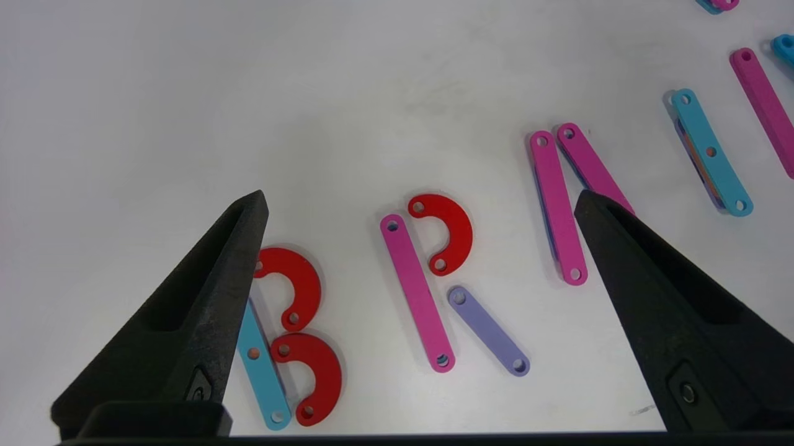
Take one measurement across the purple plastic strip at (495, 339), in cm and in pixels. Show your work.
Actual size ≈ 9.0 cm
Opposite edges: (450, 288), (526, 373)
Size in the image = sqrt((526 - 450)^2 + (373 - 288)^2) = 114 px
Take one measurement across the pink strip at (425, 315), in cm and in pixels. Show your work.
Actual size ≈ 13.0 cm
Opposite edges: (389, 215), (446, 371)
Size in the image = sqrt((446 - 389)^2 + (371 - 215)^2) = 166 px
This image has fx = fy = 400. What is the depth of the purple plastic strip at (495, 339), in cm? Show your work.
Depth = focal length * actual size / size in the image = 400 * 9.0 / 114 = 31.6 cm
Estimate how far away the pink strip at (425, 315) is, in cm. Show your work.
Depth = focal length * actual size / size in the image = 400 * 13.0 / 166 = 31.3 cm
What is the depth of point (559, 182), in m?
0.331
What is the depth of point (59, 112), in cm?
33.7
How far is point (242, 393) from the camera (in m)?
0.311
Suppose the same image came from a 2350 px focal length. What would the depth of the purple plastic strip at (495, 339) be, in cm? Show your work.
Depth = focal length * actual size / size in the image = 2350 * 9.0 / 114 = 185.5 cm
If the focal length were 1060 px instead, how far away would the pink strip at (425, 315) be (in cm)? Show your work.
Depth = focal length * actual size / size in the image = 1060 * 13.0 / 166 = 83.0 cm
